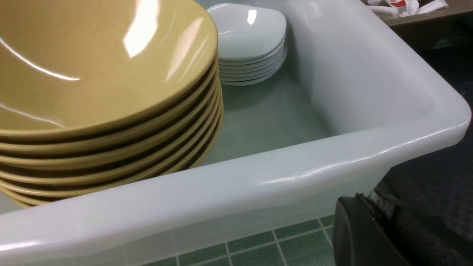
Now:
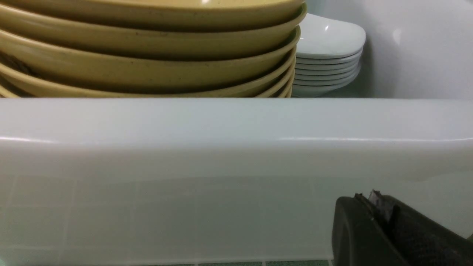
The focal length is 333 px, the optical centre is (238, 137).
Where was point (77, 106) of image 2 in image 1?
[66, 207]
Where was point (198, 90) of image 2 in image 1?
[145, 154]
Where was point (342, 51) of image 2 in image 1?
[266, 48]
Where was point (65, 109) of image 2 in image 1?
[59, 212]
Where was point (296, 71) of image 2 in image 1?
[231, 72]
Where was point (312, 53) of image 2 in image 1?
[240, 56]
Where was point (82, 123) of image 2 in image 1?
[73, 221]
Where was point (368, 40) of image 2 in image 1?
[289, 24]
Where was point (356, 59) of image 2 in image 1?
[280, 49]
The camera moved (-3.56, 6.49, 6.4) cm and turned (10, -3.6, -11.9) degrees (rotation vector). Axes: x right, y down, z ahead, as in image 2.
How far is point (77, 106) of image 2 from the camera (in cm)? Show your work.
In image 1: (66, 207)
Lens distortion: small
Corrected for the turn = (66, 207) rotated by (-10, 3.6, 11.9) degrees = (68, 231)
Disparity in y = 231 − 106 = 125 px
Pixels from centre = 231 − 137 = 94 px
Depth = (focal length × move down − pixels from centre × move ahead) / disparity = (333 × 6.49 − 94 × 6.4) / 125 = (2161.17 − 601.6) / 125 = 1559.57 / 125 = 12.5 cm
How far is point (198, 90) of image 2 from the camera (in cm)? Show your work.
In image 1: (145, 154)
Lens distortion: small
Corrected for the turn = (145, 154) rotated by (-10, 3.6, 11.9) degrees = (158, 195)
Disparity in y = 195 − 90 = 105 px
Pixels from centre = 195 − 137 = 58 px
Depth = (focal length × move down − pixels from centre × move ahead) / disparity = (333 × 6.49 − 58 × 6.4) / 105 = (2161.17 − 371.2) / 105 = 1789.97 / 105 = 17.0 cm
